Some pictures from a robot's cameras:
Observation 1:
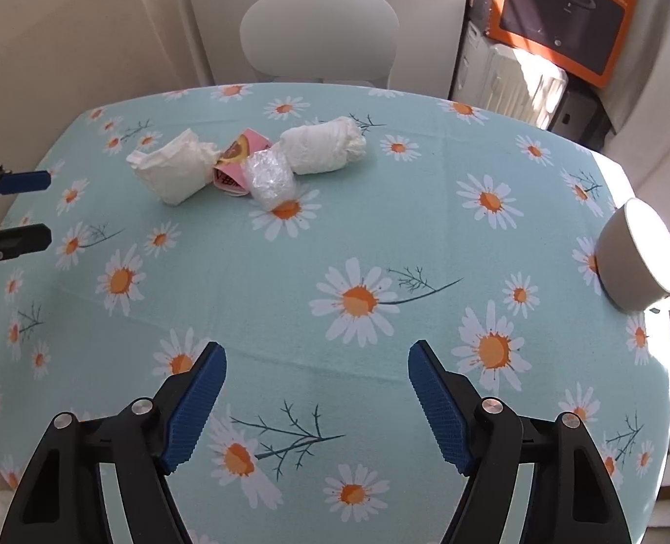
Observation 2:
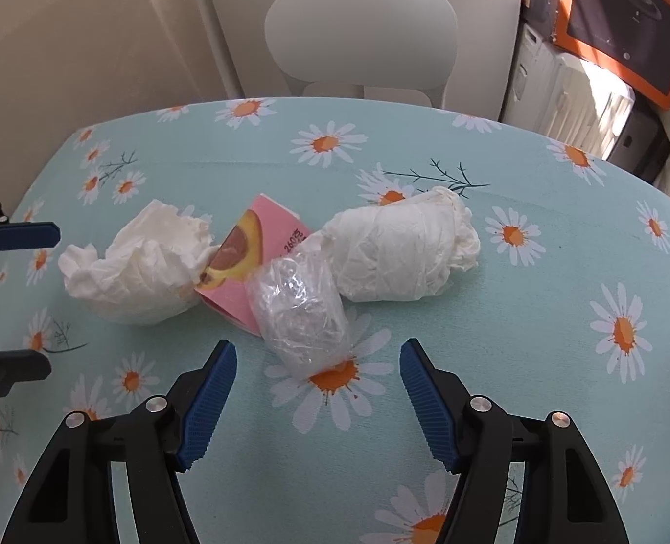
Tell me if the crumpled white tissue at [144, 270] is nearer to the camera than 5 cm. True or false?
false
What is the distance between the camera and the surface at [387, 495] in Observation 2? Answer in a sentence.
Looking through the camera, the surface at [387, 495] in Observation 2 is about 10.4 cm away.
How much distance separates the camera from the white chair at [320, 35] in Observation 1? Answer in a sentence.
Measured from the camera, the white chair at [320, 35] in Observation 1 is 56.1 cm away.
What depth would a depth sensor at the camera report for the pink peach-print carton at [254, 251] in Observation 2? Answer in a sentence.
The camera sees the pink peach-print carton at [254, 251] in Observation 2 at a depth of 13.9 cm.
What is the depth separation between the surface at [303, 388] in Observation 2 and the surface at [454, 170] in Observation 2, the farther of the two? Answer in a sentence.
From the viewpoint, the surface at [454, 170] in Observation 2 is farther than the surface at [303, 388] in Observation 2 by approximately 5.2 cm.
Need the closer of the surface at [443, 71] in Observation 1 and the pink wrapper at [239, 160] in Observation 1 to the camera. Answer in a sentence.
Of the surface at [443, 71] in Observation 1 and the pink wrapper at [239, 160] in Observation 1, the one in front from the camera's view is the pink wrapper at [239, 160] in Observation 1.
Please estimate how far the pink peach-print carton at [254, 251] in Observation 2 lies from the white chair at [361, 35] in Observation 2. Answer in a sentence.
A string stretched from the pink peach-print carton at [254, 251] in Observation 2 to the white chair at [361, 35] in Observation 2 would measure 56.5 cm.
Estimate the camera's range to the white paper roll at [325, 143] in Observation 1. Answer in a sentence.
The distance from the camera to the white paper roll at [325, 143] in Observation 1 is 22.9 cm.
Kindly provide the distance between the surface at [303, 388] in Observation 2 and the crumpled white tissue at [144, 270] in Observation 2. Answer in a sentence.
distance from the surface at [303, 388] in Observation 2 to the crumpled white tissue at [144, 270] in Observation 2 is roughly 8.8 cm
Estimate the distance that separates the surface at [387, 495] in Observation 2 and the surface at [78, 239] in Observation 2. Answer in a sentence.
distance from the surface at [387, 495] in Observation 2 to the surface at [78, 239] in Observation 2 is roughly 29.9 cm
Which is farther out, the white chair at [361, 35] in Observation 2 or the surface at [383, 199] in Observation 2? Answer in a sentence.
Looking at the white chair at [361, 35] in Observation 2 and the surface at [383, 199] in Observation 2, the one further back is the white chair at [361, 35] in Observation 2.
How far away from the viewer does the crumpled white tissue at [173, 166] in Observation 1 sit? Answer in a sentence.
The distance between the camera and the crumpled white tissue at [173, 166] in Observation 1 comes out to 19.8 cm.
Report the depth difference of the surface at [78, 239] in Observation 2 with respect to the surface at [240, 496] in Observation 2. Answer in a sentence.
The front-to-back separation from the surface at [240, 496] in Observation 2 back to the surface at [78, 239] in Observation 2 is 9.0 cm.
